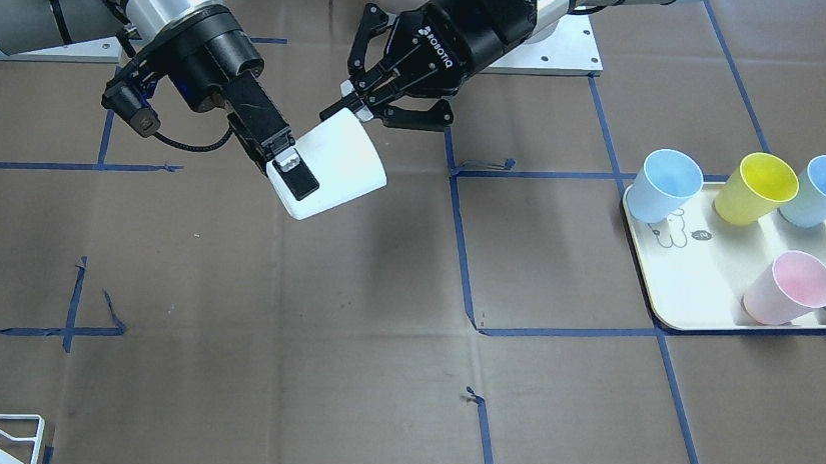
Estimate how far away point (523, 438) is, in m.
0.802
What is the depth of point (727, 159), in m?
1.013
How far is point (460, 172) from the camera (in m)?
0.986
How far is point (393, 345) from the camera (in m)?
0.851
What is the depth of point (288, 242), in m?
0.912
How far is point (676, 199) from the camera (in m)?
0.905
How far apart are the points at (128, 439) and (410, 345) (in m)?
0.345
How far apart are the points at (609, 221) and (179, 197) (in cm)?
58.6
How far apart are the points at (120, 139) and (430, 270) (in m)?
0.470
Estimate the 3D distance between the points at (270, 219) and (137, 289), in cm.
19.3
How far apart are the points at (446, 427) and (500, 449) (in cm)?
6.5
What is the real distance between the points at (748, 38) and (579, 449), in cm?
77.7
